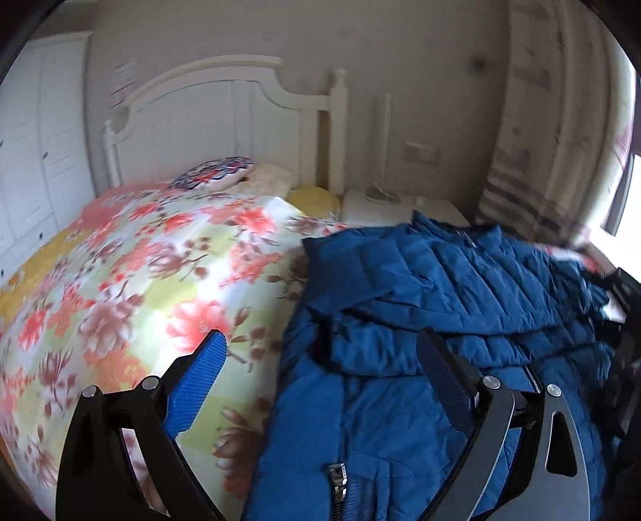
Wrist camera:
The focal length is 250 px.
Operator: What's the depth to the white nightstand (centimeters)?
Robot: 91.7
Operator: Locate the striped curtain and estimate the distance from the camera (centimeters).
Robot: (x=521, y=180), 64.7 cm
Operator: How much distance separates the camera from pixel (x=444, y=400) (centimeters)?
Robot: 7.4
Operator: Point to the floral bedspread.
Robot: (x=160, y=272)
